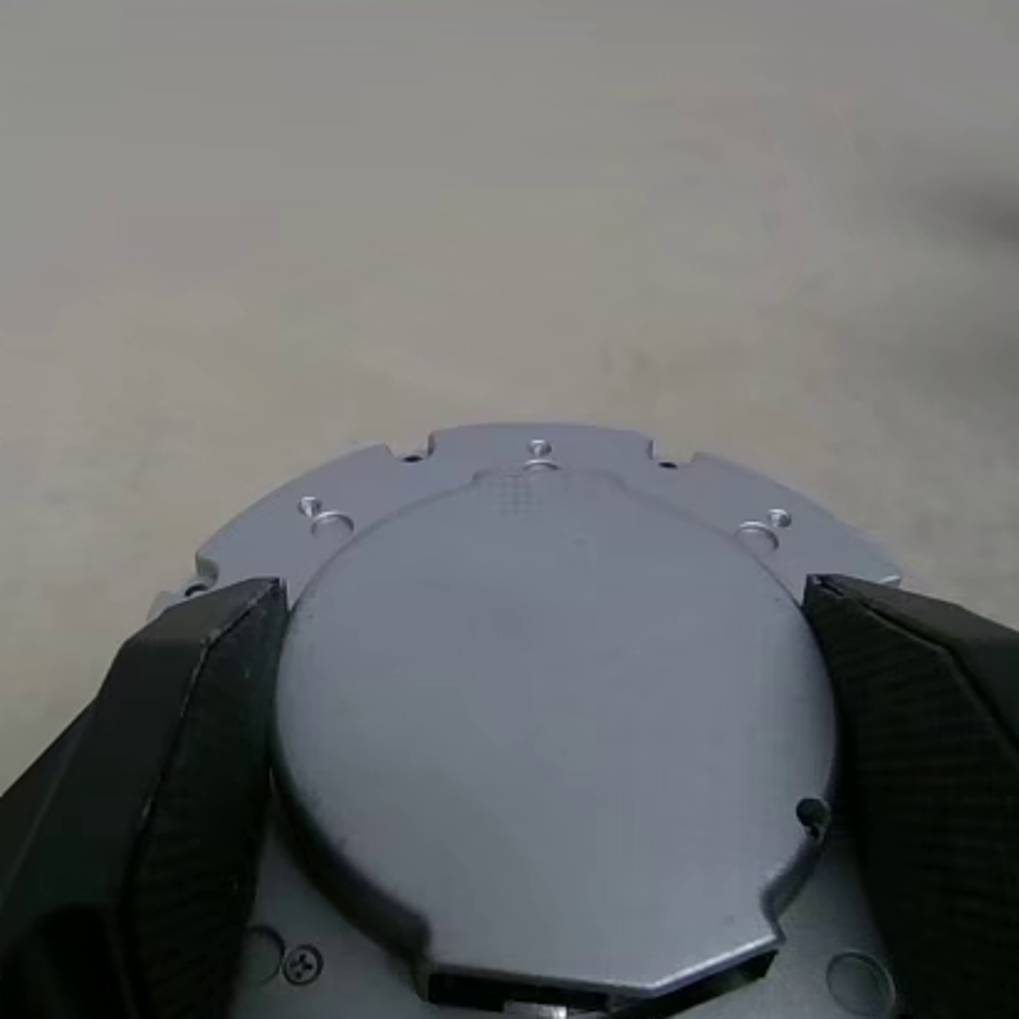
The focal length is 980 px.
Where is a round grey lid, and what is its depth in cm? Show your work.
Location: (537, 720)
Edges: (278, 706), (835, 756)
Span in pixels = √((835 - 278)² + (756 - 706)²) = 559 px
Actual span ≈ 4.8 cm
Depth = focal length · actual span / span in pixels = 980 · 4.8 / 559 = 8.4 cm
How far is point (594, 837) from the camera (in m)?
0.08
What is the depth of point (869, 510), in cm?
14.9
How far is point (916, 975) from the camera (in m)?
0.07
